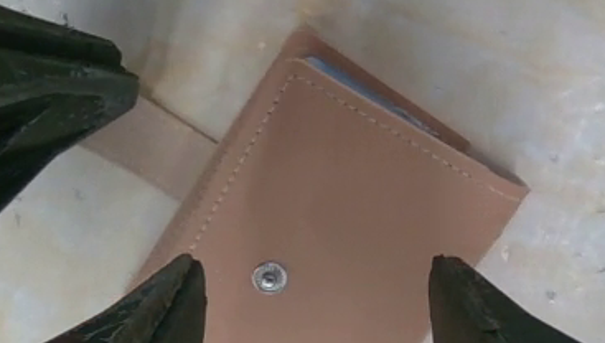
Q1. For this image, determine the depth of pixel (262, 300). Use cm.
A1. About 19 cm.

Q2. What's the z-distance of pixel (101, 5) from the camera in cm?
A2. About 21 cm.

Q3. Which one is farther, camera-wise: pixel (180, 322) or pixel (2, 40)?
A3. Pixel (2, 40).

